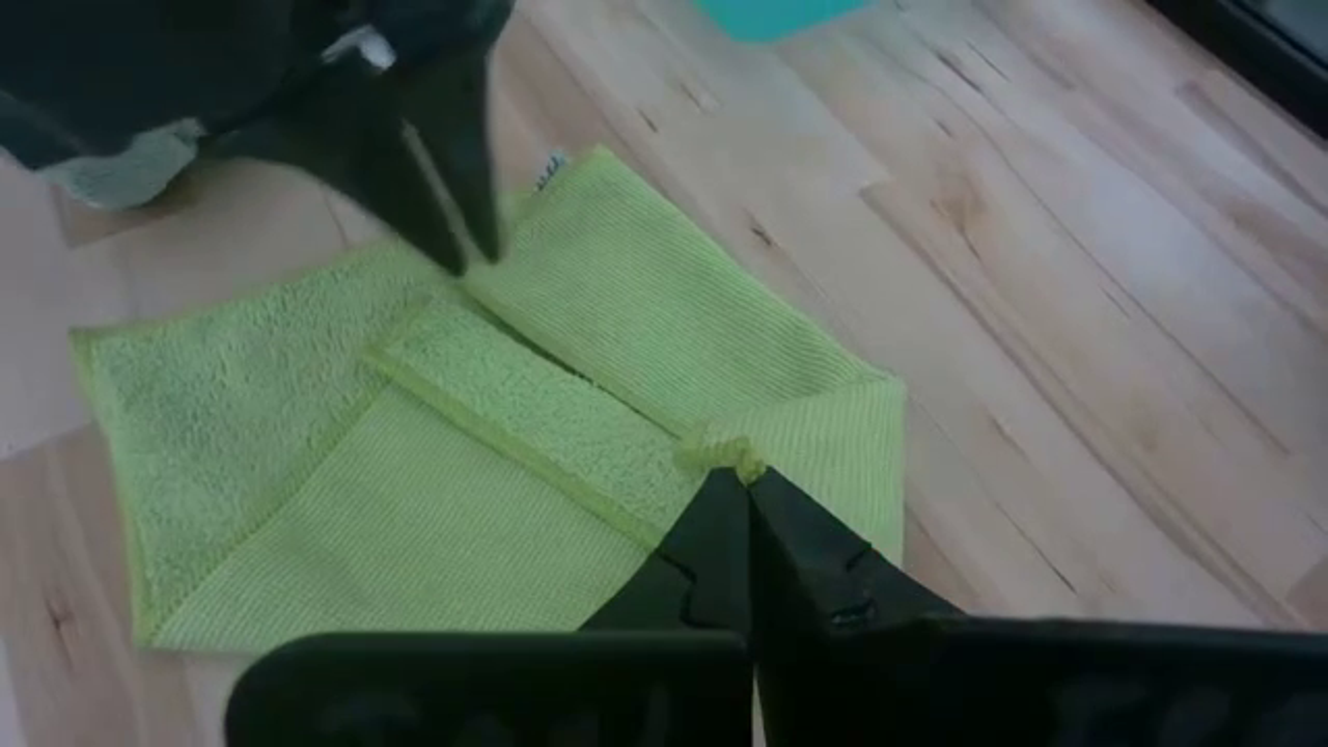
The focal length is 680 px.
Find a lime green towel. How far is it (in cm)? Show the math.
Position in the image: (384, 478)
Endpoints: (120, 490), (825, 337)
Span in the image = √((825 − 120)² + (490 − 337)²) = 721 px
Physical span ≈ 24.4 cm
Depth = focal length × physical span ÷ span in the image = 680 × 24.4 ÷ 721 = 23.0 cm
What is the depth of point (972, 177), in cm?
30.7
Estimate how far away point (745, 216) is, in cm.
28.4
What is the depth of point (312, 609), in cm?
20.1
